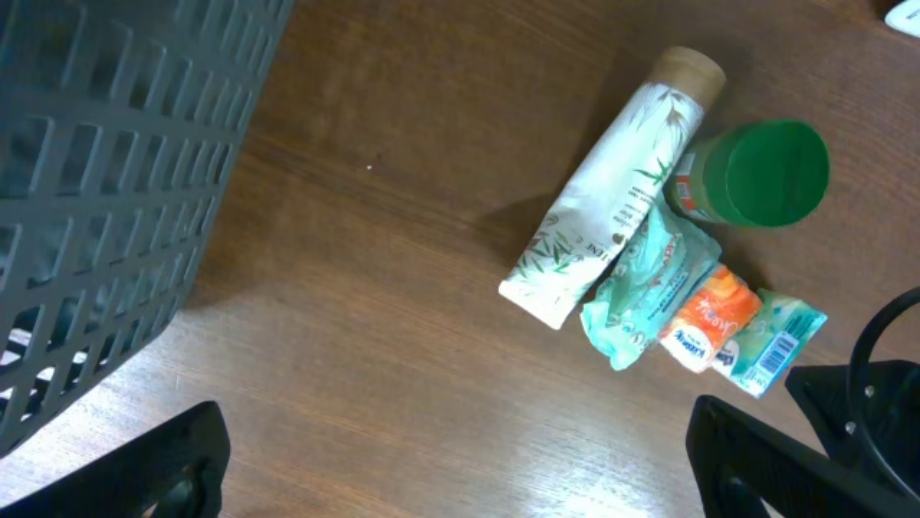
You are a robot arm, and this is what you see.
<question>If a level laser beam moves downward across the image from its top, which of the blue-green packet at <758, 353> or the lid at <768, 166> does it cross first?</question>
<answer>the lid</answer>
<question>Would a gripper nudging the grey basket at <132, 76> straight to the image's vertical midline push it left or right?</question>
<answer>right</answer>
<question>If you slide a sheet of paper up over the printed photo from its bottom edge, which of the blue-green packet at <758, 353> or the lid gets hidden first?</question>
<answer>the blue-green packet</answer>
